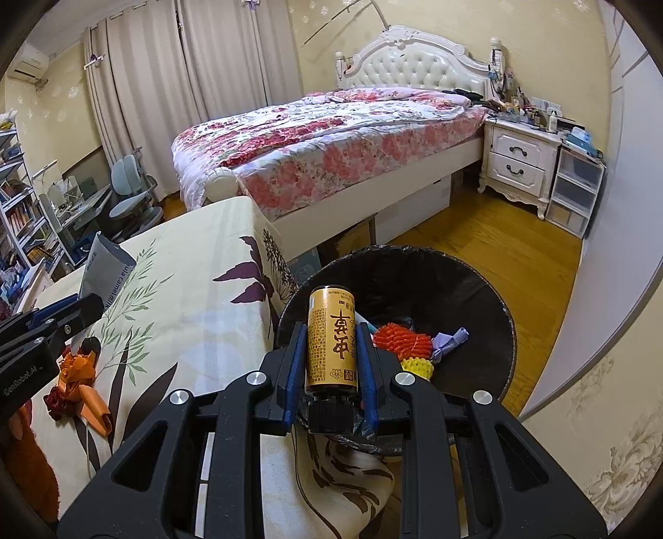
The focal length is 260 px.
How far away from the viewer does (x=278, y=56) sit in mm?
2315

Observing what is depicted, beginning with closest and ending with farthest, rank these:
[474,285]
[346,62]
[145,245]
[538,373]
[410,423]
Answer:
[410,423] < [474,285] < [145,245] < [538,373] < [346,62]

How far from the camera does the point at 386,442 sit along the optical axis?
182mm

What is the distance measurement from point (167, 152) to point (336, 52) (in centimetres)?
224.3

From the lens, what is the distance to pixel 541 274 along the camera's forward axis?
950mm

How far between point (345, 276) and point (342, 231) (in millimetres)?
669

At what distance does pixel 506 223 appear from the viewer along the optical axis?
4.217 ft

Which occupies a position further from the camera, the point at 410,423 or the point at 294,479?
the point at 294,479

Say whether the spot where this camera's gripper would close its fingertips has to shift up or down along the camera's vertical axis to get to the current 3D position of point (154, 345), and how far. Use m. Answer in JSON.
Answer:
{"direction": "down", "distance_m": 0.040}

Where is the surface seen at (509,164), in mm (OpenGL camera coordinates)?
(1146, 670, -1270)

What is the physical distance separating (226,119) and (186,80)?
1.01 metres

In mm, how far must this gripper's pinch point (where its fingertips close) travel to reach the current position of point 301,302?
198

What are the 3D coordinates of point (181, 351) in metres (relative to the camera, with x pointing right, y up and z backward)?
(-0.136, -0.076, -0.192)

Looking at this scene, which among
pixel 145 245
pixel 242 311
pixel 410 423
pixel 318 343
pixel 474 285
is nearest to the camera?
pixel 410 423

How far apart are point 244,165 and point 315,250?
1.472 ft

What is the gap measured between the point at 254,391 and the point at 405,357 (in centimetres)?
25.7

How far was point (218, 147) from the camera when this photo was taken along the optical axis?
80.9cm

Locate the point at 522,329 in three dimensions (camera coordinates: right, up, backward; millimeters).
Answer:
(744, -244, -778)

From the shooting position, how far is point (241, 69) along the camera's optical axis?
2.17 meters

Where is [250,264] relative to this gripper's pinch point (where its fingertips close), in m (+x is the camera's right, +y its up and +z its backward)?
(-0.094, 0.040, -0.149)

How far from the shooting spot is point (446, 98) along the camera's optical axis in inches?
47.40

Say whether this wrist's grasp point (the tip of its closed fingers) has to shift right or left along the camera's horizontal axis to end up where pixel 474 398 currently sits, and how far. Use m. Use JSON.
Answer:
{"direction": "right", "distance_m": 0.044}

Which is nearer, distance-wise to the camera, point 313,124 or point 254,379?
point 254,379

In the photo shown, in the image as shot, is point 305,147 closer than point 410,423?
No

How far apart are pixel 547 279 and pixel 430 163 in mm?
835

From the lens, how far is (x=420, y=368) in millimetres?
277

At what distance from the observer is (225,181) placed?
23.22 inches
